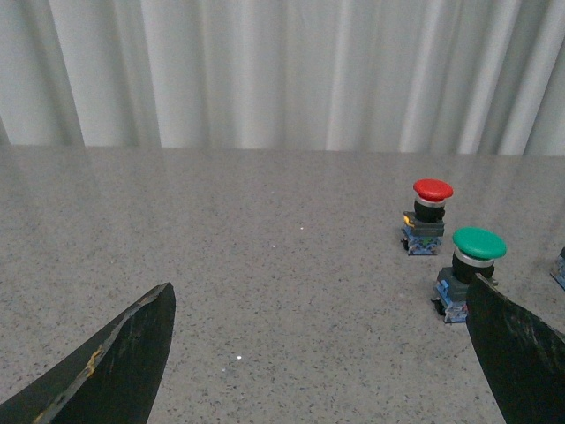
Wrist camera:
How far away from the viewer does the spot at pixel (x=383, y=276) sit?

It's roughly 35.0 centimeters from the lens.

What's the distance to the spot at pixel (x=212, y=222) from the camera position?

Estimated at 44.0 centimeters.

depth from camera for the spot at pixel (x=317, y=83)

63.0 centimeters or so.

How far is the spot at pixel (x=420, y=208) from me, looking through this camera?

35.9 centimeters or so.

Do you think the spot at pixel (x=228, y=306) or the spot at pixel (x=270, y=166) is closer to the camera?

That's the spot at pixel (x=228, y=306).

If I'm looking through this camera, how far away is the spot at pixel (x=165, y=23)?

Somewhere near 58.0 centimeters.

